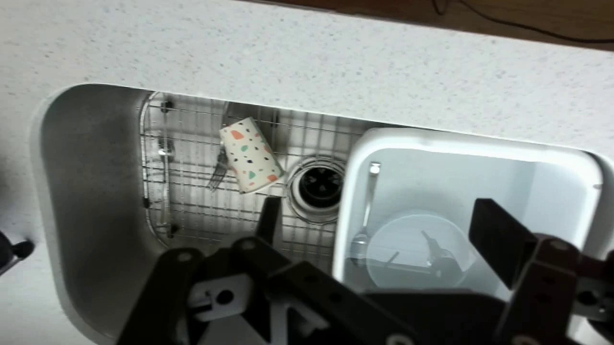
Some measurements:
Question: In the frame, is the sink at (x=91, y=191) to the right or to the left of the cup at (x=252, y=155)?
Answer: left

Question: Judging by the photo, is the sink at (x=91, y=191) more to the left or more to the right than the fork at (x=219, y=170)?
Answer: left

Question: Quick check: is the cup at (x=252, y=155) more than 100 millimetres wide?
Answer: no

